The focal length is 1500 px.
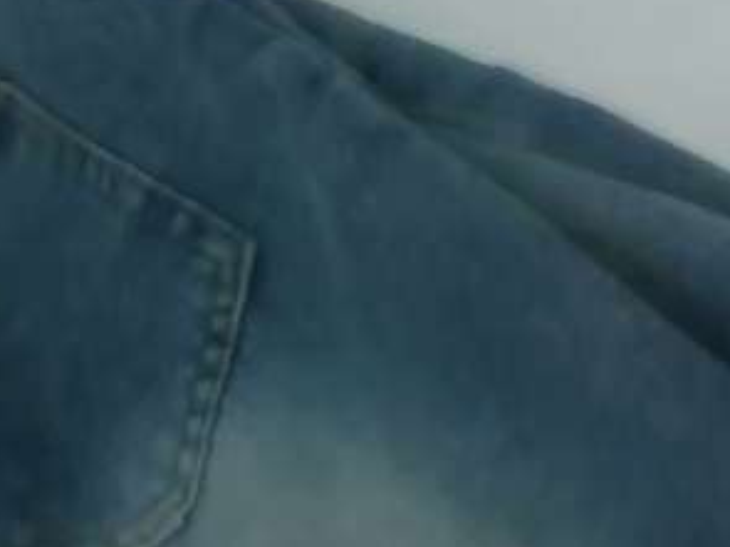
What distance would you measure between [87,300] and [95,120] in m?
0.05

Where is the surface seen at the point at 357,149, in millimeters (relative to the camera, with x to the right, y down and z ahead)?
(-2, -26, 313)

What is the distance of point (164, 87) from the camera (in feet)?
1.12

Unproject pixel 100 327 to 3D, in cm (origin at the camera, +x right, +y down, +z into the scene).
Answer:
(-5.8, 1.2, 32.7)

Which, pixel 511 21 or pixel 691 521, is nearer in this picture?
pixel 691 521

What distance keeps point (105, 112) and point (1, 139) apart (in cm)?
3.1

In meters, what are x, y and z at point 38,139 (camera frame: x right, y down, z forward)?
(-0.078, -0.032, 0.356)

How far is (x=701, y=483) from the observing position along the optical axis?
266 mm

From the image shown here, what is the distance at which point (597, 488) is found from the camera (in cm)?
27.3

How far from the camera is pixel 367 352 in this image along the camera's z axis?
302 mm

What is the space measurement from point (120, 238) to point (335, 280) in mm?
56

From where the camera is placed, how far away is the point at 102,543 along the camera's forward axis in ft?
1.00

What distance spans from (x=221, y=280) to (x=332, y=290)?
26mm

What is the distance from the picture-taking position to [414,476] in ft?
0.95

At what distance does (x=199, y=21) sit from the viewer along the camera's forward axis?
33.9 cm

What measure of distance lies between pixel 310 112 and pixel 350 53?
2.8cm

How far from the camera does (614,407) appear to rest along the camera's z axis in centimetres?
27.6

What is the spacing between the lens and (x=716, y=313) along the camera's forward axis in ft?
0.91

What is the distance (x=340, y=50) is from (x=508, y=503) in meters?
0.12
